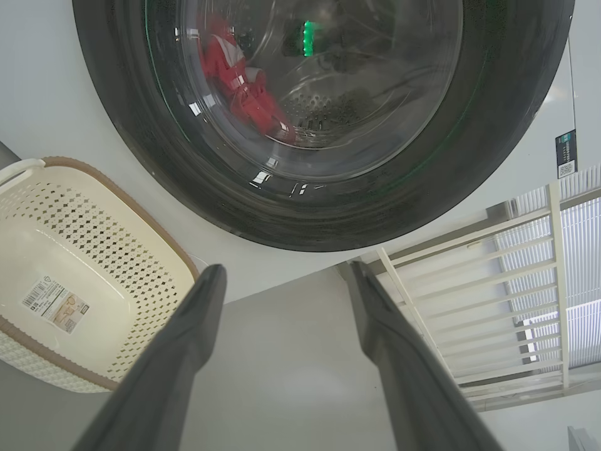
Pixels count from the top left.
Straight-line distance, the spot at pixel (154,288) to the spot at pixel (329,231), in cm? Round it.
Approximately 31 cm

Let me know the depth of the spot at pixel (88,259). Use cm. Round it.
Approximately 48 cm

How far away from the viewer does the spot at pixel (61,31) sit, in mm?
Approximately 328 mm

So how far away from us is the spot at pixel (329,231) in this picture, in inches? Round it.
Approximately 17 in

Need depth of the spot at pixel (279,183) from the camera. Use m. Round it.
Approximately 0.41 m

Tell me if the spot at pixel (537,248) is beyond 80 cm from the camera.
Yep

